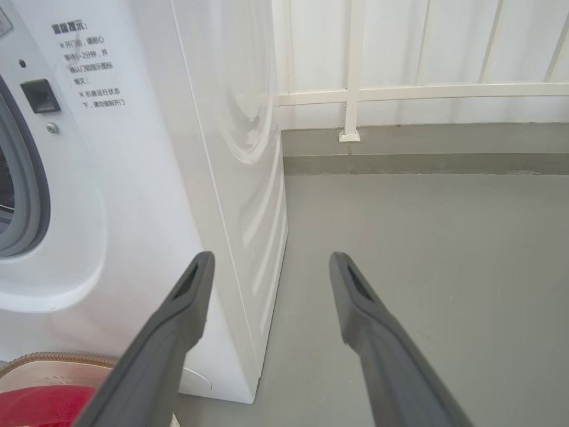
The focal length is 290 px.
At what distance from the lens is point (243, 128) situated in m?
0.368

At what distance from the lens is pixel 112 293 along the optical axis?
29.8 centimetres

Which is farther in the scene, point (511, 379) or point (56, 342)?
point (511, 379)

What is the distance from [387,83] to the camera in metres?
1.096

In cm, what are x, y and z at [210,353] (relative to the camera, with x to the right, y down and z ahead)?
(-9.5, 17.6, 34.9)

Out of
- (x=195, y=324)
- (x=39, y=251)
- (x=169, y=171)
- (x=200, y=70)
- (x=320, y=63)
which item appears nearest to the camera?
(x=195, y=324)

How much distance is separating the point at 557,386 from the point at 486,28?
1.008 metres

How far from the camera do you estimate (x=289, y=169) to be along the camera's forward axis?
1113mm

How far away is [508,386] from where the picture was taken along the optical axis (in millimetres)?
467

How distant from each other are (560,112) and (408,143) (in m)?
0.604

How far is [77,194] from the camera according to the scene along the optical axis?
0.250 m

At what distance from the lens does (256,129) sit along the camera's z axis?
436 millimetres

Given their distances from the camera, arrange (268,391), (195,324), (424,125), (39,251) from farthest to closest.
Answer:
(424,125) > (268,391) > (39,251) > (195,324)

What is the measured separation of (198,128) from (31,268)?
0.299 meters

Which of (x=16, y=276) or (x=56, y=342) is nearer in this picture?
(x=16, y=276)

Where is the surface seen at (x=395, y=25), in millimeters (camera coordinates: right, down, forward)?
(352, -602, 1001)

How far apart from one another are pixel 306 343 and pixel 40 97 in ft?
1.737

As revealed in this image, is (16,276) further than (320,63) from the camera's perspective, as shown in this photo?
No

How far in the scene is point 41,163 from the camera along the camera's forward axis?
0.239 m

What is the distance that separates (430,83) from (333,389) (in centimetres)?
104.4

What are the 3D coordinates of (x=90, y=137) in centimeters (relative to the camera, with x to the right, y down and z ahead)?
(-13.4, -5.3, 19.5)

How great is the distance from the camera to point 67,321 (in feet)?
1.145

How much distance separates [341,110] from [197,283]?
117.7 cm
